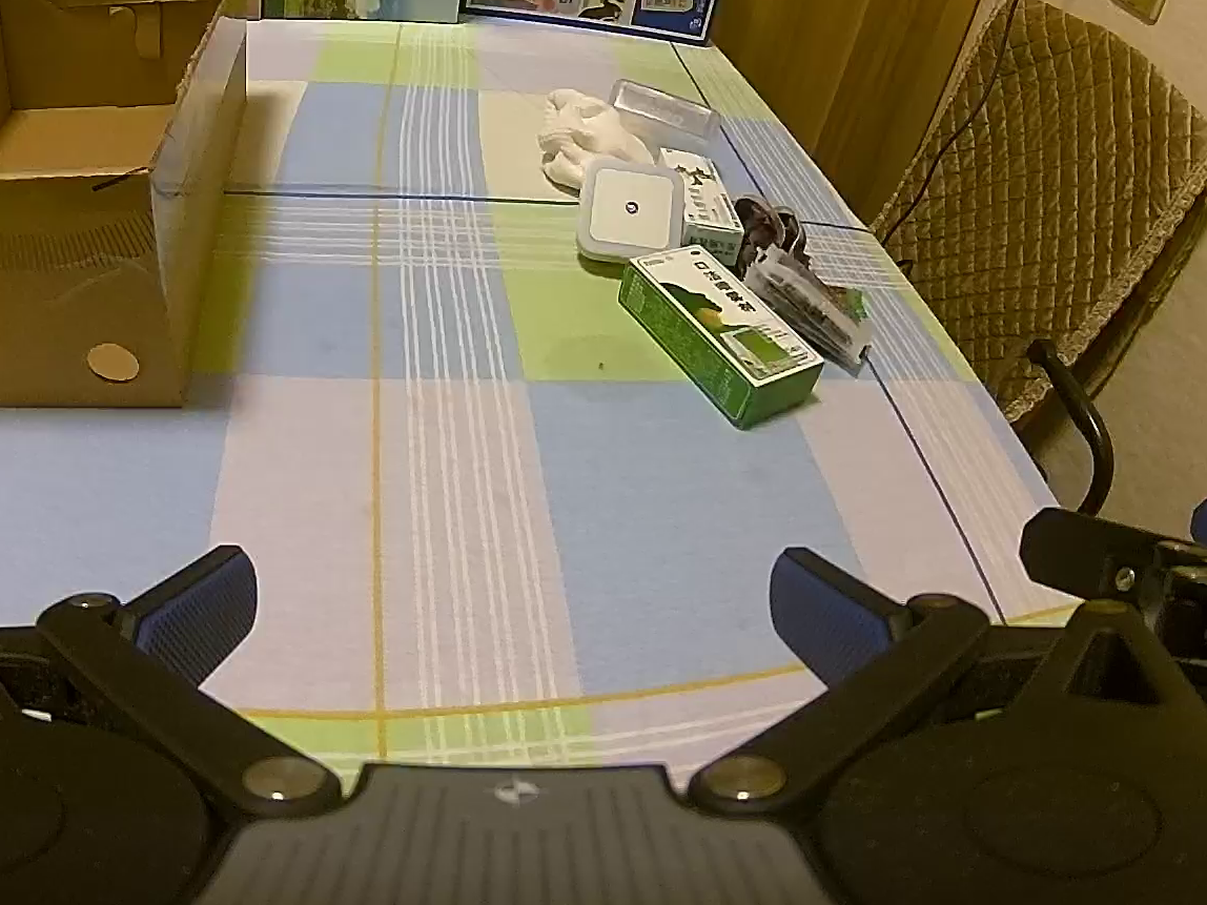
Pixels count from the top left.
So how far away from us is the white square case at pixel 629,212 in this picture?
47.1 cm.
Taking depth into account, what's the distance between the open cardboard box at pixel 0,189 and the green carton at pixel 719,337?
34.4 cm.
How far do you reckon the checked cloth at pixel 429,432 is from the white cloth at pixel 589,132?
26.8 cm.
